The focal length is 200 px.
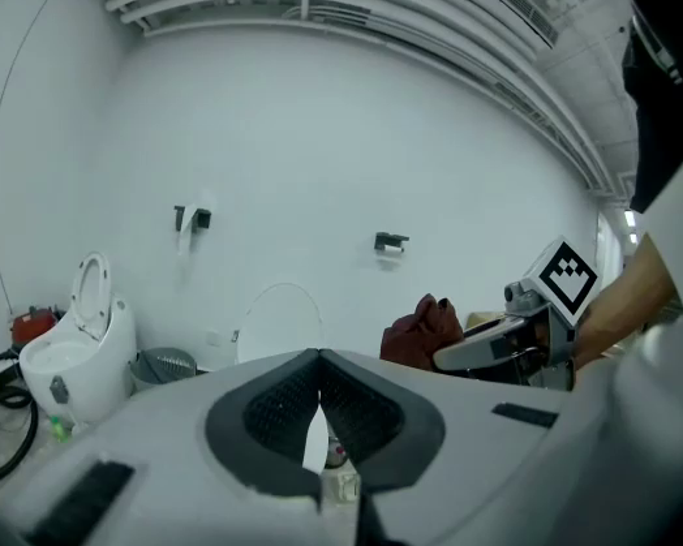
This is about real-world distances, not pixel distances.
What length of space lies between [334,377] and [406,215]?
1.231 metres

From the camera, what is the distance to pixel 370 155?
1067 mm

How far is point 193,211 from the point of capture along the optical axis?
79.9 cm

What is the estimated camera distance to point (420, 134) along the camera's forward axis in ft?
3.648

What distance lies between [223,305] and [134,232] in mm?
747

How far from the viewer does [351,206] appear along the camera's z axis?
3.595 feet

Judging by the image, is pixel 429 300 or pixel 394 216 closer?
pixel 429 300

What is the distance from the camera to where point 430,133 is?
112.6 cm

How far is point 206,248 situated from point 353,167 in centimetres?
97.4

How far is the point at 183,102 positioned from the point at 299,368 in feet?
5.242

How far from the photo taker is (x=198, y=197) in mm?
887

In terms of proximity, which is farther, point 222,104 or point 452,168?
point 452,168

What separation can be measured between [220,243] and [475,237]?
1719 mm

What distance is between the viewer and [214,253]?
964 mm

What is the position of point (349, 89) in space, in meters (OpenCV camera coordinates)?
(0.086, -1.162, 0.957)

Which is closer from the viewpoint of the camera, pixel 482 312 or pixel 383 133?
pixel 383 133

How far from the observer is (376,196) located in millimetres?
1118

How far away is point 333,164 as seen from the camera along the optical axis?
1029 millimetres

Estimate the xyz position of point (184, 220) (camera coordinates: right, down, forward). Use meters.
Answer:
(-0.775, -0.250, 0.775)

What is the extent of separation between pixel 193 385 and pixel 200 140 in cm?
134.6

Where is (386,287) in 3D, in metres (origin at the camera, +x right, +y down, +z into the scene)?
(0.282, 0.091, 1.232)

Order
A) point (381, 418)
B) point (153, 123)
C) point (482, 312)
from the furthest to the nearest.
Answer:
point (482, 312), point (153, 123), point (381, 418)

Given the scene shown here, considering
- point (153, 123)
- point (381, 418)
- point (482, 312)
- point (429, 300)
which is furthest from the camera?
point (482, 312)
